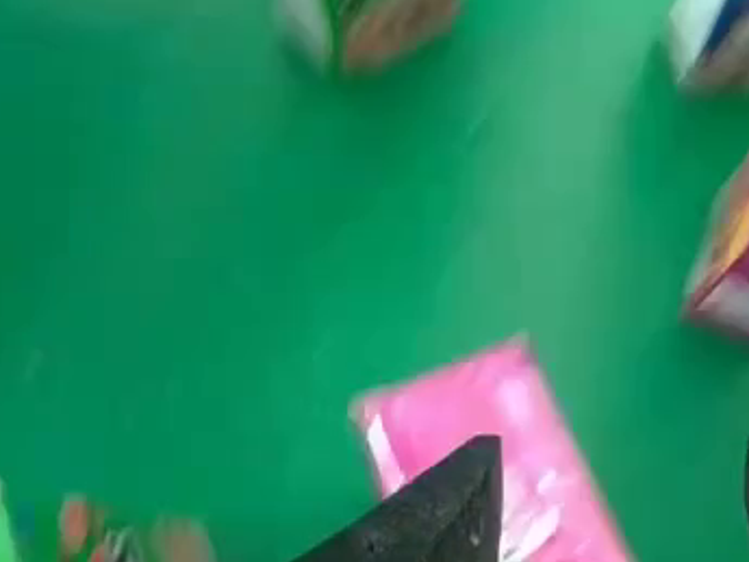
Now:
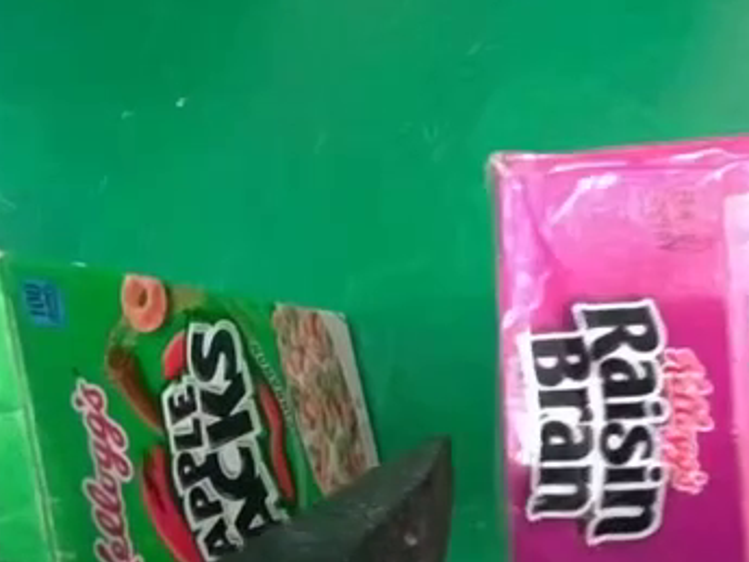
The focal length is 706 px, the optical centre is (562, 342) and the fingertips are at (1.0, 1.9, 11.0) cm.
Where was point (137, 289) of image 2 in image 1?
[73, 510]
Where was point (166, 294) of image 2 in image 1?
[90, 512]
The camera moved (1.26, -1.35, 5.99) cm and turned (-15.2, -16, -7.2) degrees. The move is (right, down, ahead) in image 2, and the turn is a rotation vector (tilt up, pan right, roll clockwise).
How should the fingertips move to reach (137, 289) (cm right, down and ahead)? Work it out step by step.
In image 1: (73, 510)
Lens distortion: small
With the camera's turn undone = (73, 510) rotated by (15.2, 16, 7.2) degrees = (325, 268)
Shift in x = 325 - 137 = 188 px
Pixels from centre = 325 - 562 = -237 px
Depth = (focal length * move right - pixels from centre * move ahead) / shift = (706 * 1.26 - (-237) * 5.99) / 188 = (889.56 - (-1419.63)) / 188 = 2309.19 / 188 = 12.3 cm
Right of the camera = (x - centre x) * depth / focal length = (137 - 562) * 12.3 / 706 = -7.4 cm
Down from the camera = (y - centre y) * depth / focal length = (289 - 342) * 12.3 / 706 = -0.9 cm
Offset = (right, down, depth) - fingertips = (-7.4, -0.9, 12.3) - (1.0, 1.9, 11.0) = (-8.4, -2.8, 1.3) cm
Between the fingers? no
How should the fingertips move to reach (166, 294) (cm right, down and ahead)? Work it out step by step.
In image 1: (90, 512)
Lens distortion: small
With the camera's turn undone = (90, 512) rotated by (15.2, 16, 7.2) degrees = (337, 271)
Shift in x = 337 - 166 = 171 px
Pixels from centre = 337 - 562 = -225 px
Depth = (focal length * move right - pixels from centre * move ahead) / shift = (706 * 1.26 - (-225) * 5.99) / 171 = (889.56 - (-1347.75)) / 171 = 2237.31 / 171 = 13.1 cm
Right of the camera = (x - centre x) * depth / focal length = (166 - 562) * 13.1 / 706 = -7.3 cm
Down from the camera = (y - centre y) * depth / focal length = (294 - 342) * 13.1 / 706 = -0.9 cm
Offset = (right, down, depth) - fingertips = (-7.3, -0.9, 13.1) - (1.0, 1.9, 11.0) = (-8.3, -2.8, 2.1) cm
Between the fingers? no
